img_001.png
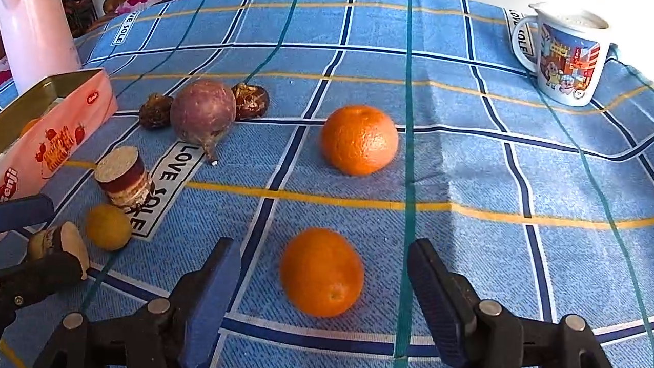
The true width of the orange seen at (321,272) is 3.4 cm.
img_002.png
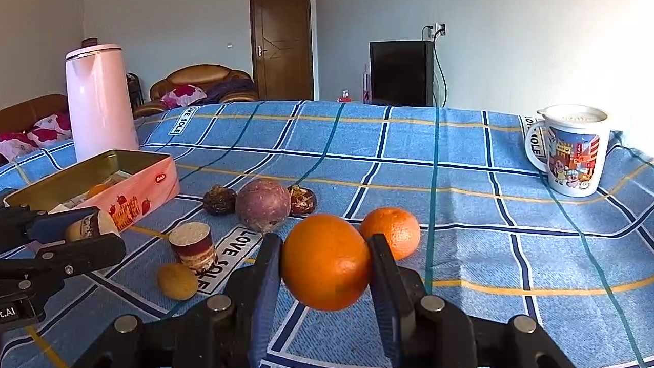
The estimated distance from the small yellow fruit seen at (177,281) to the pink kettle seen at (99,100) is 44.0 cm.
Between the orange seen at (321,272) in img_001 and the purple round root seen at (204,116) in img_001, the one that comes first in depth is the orange.
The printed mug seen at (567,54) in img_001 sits 23.2 cm from the camera.
